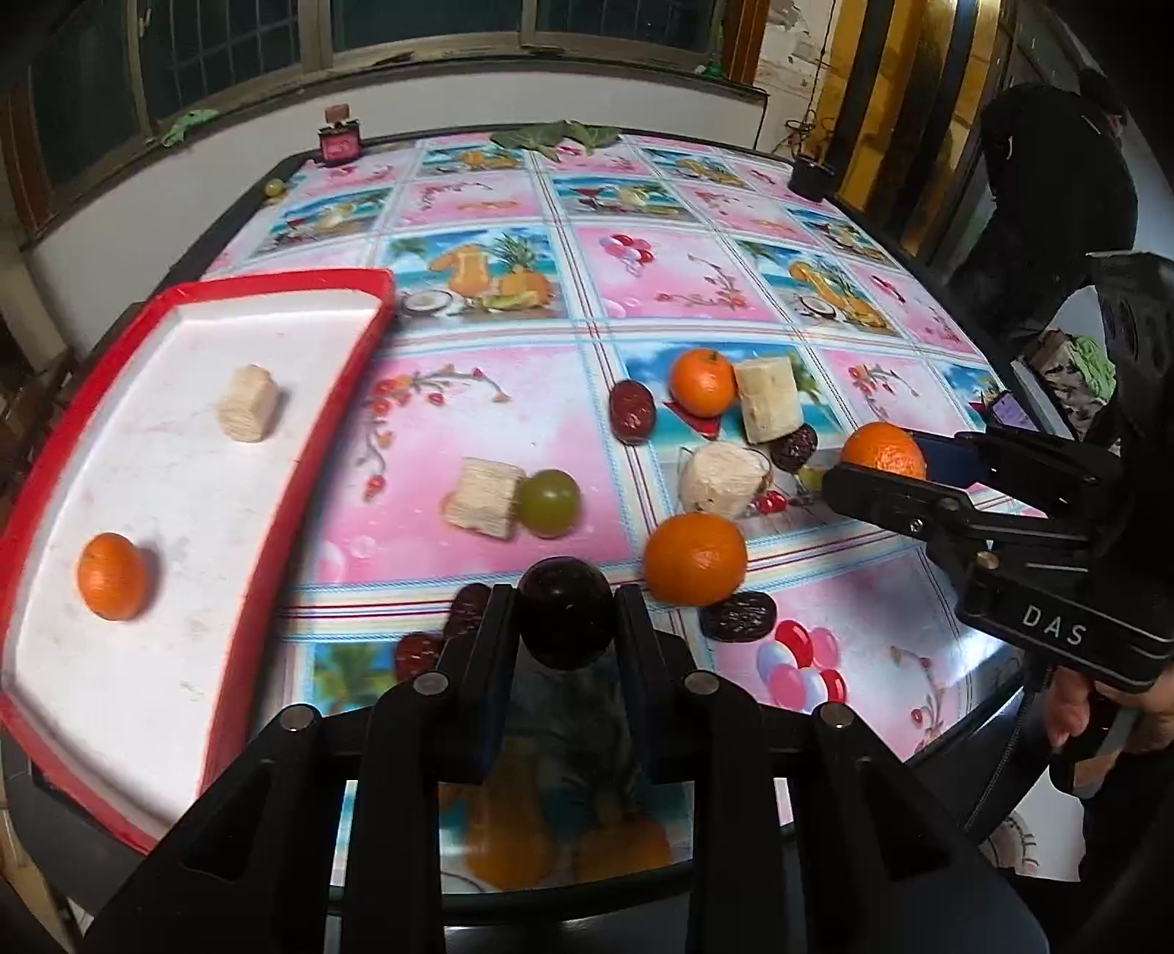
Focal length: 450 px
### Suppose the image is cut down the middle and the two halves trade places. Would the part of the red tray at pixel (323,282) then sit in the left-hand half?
no

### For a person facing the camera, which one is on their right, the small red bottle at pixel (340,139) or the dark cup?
the small red bottle

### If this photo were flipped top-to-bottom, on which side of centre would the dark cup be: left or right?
right

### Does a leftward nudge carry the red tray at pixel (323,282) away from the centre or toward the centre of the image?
away from the centre

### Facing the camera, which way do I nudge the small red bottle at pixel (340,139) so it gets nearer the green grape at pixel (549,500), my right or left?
left

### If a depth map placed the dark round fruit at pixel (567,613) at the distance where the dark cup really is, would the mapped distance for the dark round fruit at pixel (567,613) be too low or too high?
too high

